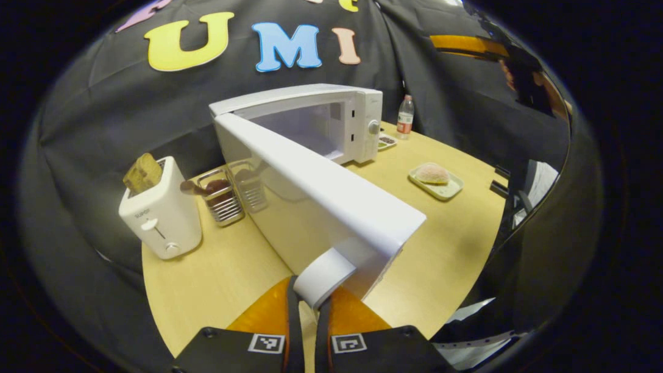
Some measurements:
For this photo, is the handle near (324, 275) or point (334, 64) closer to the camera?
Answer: the handle near (324, 275)
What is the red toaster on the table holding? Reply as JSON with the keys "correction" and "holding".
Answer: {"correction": "The toaster is white, not red.", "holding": "bread"}
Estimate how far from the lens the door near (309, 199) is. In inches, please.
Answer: 5.1 in
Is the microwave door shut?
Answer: No, it's open.
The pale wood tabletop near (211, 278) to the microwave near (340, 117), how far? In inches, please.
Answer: 21.9 in
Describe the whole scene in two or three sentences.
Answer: A gripper with orange fingers is at the handle of an open white microwave on a pale wooden table. A white toaster with bread in it and a metal rack stand on the left, while a plate of food and a plastic bottle are on the right. Dark fabric hangs behind the table, with colorful letters on it.
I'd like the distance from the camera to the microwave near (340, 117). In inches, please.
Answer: 20.6 in
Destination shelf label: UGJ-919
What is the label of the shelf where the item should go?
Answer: The item should go to the shelf labeled UGJ-919.
